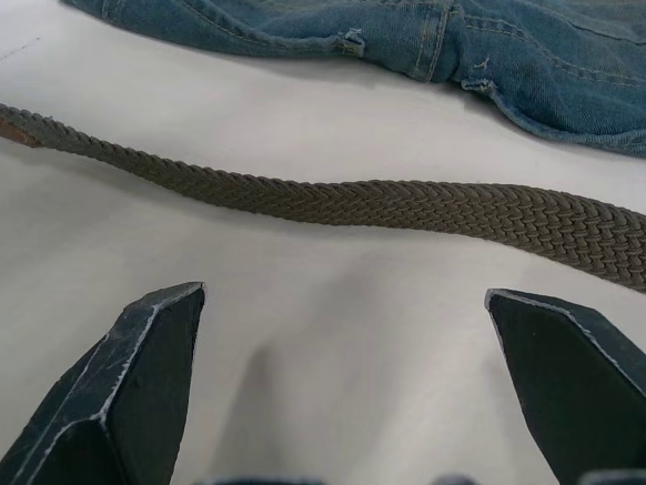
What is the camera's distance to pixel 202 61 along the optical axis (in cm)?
23.8

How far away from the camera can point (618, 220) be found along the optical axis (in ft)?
0.47

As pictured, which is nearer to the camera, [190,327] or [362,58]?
[190,327]

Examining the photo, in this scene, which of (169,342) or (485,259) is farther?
(485,259)

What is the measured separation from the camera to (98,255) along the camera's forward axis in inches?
6.05

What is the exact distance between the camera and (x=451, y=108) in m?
0.22

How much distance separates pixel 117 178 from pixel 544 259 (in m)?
0.17

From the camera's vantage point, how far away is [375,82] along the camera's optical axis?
23.1cm

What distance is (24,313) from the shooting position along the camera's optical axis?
0.14 m

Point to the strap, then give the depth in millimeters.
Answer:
(412, 202), 156 millimeters

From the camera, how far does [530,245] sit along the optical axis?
0.526 feet

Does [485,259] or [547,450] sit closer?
[547,450]

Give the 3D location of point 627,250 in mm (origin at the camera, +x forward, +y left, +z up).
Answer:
(149, -104, -3)

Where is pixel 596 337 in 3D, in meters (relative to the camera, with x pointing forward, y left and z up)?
(0.069, -0.044, -0.015)

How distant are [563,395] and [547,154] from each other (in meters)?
0.16

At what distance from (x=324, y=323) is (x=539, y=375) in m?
0.07

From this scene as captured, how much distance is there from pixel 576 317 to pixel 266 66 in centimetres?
20.9

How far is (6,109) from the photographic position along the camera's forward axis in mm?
177
